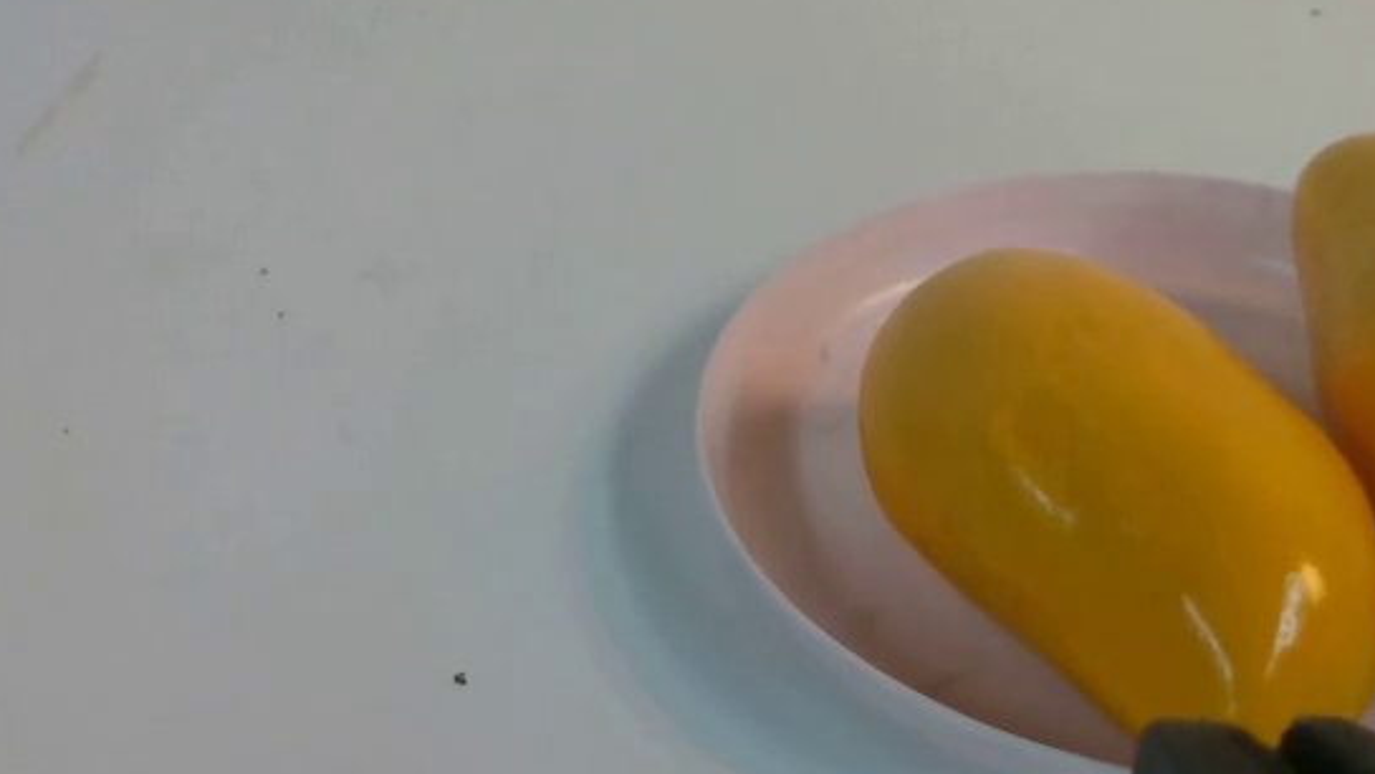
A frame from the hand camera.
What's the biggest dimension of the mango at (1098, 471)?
109 millimeters
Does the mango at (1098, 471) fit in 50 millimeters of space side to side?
nope
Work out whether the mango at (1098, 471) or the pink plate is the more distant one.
the pink plate
